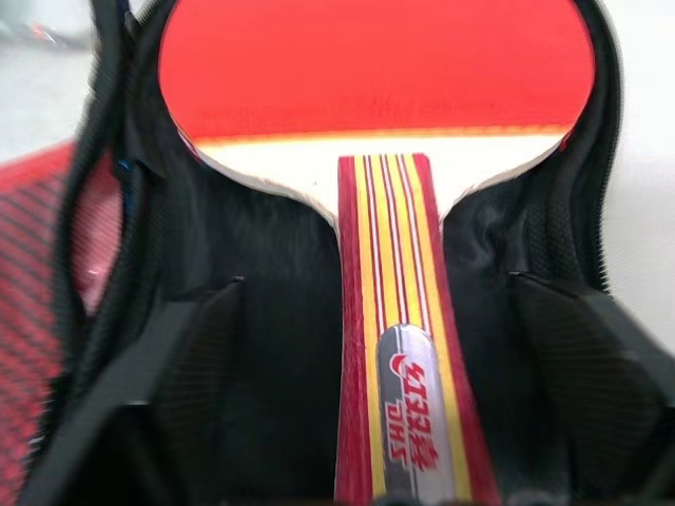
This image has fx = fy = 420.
From where the camera stands, is the surface at (191, 106) or the surface at (461, 377) closer?
=> Pretty sure it's the surface at (461, 377).
From where the camera stands, is the surface at (527, 358) or the surface at (436, 118) closer?
=> Pretty sure it's the surface at (527, 358).
what depth is the surface at (130, 253) at
=> Estimated at 12.0 centimetres.
